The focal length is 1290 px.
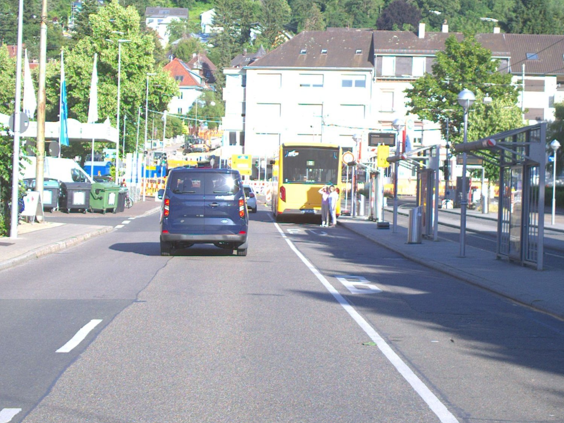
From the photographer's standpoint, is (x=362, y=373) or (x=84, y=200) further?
(x=84, y=200)

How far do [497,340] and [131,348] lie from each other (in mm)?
3957

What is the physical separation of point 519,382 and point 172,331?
15.1 ft

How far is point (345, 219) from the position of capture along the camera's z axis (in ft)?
163

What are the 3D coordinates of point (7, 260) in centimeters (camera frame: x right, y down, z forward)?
(-538, 95, 2525)

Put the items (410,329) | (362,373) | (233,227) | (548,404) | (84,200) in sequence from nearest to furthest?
(548,404) → (362,373) → (410,329) → (233,227) → (84,200)

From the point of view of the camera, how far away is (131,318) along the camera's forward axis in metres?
15.3

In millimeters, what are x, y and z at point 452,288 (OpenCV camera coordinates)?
(2759, 1233, 20940)

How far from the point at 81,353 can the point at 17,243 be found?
19.4 meters

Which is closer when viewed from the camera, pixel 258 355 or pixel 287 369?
pixel 287 369

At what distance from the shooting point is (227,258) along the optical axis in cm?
2793

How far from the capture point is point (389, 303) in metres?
17.9

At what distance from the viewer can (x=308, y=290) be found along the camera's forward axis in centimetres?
1942

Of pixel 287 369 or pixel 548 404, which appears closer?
pixel 548 404

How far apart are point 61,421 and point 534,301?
1124 centimetres

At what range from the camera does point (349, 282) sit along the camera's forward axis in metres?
21.3

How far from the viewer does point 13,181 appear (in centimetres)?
3436

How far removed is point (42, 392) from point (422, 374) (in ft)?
10.7

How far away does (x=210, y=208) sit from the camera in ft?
91.8

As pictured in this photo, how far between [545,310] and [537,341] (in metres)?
3.87

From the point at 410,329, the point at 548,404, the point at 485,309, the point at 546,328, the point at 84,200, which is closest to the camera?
the point at 548,404

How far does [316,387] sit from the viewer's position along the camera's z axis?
10.2m

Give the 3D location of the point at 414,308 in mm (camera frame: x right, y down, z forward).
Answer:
(1758, 1268, 17112)
